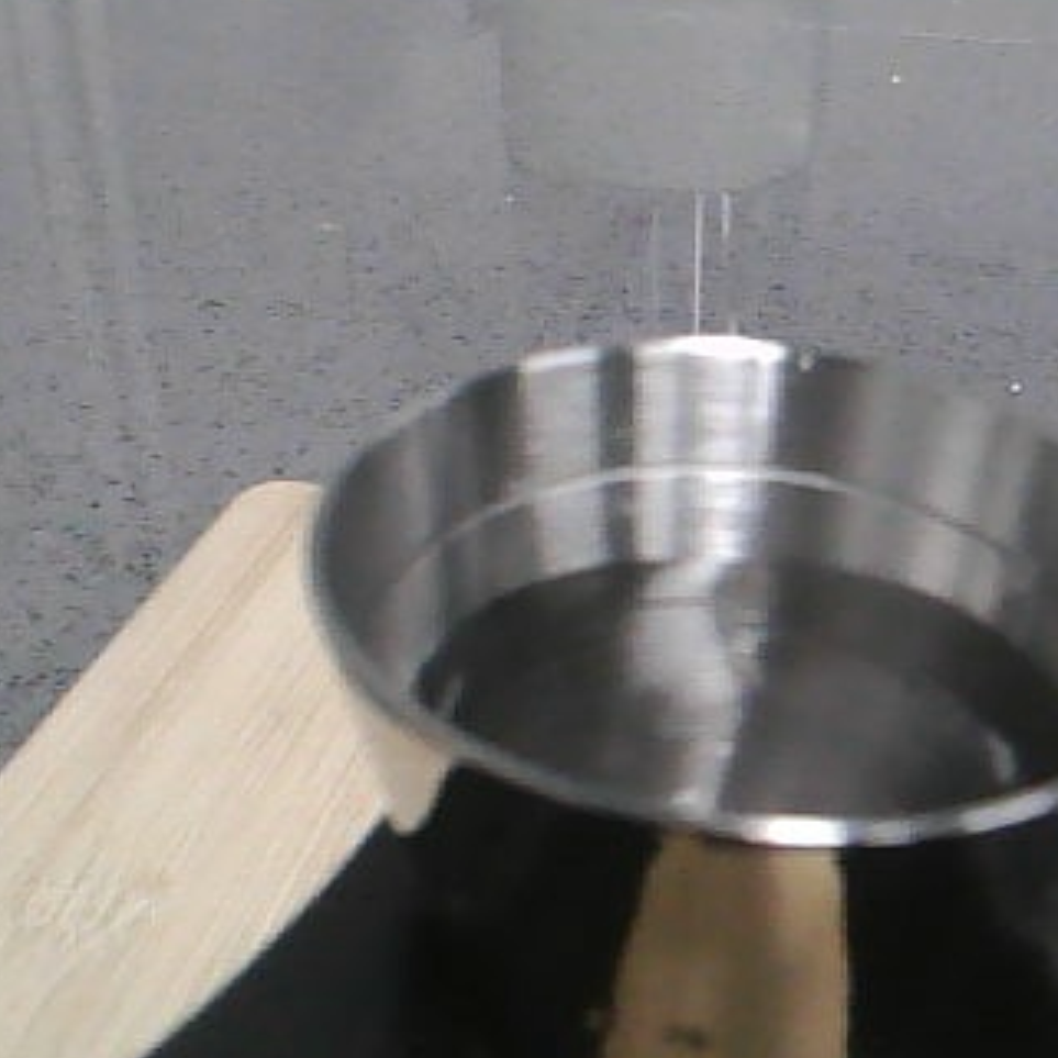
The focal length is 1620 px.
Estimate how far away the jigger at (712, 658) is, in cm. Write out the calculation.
Actual span ~ 4.9 cm
Edges: (472, 1014), (902, 378)
Span in the image = sqrt((902 - 472)**2 + (1014 - 378)**2) = 768 px
Depth = focal length * actual span / span in the image = 1620 * 4.9 / 768 = 10.3 cm
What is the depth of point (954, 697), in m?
0.11
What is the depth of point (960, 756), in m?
0.11
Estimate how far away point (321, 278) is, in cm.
45.9
